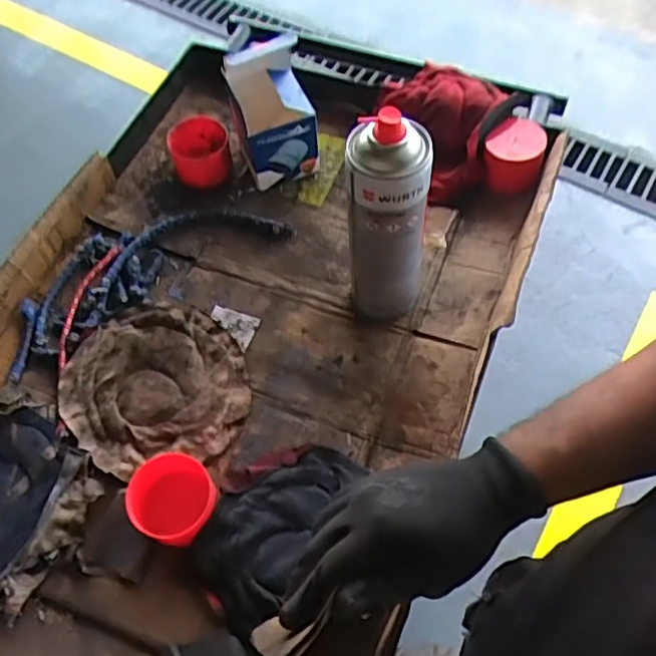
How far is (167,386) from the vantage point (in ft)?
1.980

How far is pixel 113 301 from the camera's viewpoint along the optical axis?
0.650 m

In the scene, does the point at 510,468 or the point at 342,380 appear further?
the point at 342,380

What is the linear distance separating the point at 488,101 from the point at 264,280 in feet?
1.106

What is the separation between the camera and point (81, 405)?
0.593m

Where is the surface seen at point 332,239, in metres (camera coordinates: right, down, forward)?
(0.005, -0.096, 0.679)

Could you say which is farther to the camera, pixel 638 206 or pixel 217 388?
pixel 638 206

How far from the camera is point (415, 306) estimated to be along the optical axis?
629 mm

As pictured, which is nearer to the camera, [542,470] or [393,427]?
[542,470]

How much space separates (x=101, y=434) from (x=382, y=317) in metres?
0.288

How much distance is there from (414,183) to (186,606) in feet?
1.230

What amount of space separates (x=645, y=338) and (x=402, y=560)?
1.363 meters

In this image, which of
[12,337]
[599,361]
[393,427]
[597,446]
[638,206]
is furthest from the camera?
[638,206]

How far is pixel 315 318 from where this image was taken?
2.058 feet

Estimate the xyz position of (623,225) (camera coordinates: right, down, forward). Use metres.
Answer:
(0.831, -0.289, 1.770)

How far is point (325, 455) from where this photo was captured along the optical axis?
550 mm

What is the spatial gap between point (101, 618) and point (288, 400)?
236 mm

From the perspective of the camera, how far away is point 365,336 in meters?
0.614

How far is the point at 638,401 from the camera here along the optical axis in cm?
39.4

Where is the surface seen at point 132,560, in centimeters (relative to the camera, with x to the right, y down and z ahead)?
(-16.2, 19.3, 52.3)

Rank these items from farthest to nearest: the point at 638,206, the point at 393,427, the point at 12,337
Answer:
1. the point at 638,206
2. the point at 12,337
3. the point at 393,427

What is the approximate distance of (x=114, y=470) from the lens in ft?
1.857

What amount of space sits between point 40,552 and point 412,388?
351mm
